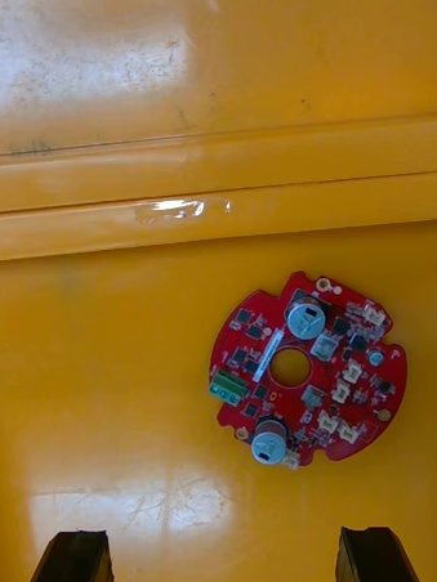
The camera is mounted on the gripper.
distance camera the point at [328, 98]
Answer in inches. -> ~8.5 inches
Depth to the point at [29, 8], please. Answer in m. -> ~0.208 meters
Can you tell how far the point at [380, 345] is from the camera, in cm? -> ~23.0 centimeters
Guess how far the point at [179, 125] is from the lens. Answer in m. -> ~0.219 meters
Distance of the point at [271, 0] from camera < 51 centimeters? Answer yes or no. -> yes
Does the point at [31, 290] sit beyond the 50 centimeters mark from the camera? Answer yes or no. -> no
